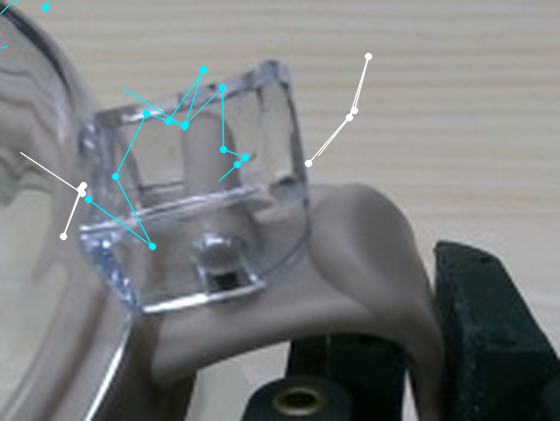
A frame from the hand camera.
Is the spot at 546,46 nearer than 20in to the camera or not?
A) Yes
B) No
A

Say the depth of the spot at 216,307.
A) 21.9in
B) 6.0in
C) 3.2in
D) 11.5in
C

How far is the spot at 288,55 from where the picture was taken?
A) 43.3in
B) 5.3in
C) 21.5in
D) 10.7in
D

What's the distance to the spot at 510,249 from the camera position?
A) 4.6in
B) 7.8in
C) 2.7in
B

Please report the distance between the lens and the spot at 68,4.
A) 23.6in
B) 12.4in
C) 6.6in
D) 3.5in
B

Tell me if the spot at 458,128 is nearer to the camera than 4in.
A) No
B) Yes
A

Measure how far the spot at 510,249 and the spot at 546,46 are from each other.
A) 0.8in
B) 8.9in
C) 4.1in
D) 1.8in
C

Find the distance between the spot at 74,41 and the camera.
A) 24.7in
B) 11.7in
B

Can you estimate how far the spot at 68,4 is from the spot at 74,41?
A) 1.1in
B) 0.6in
A

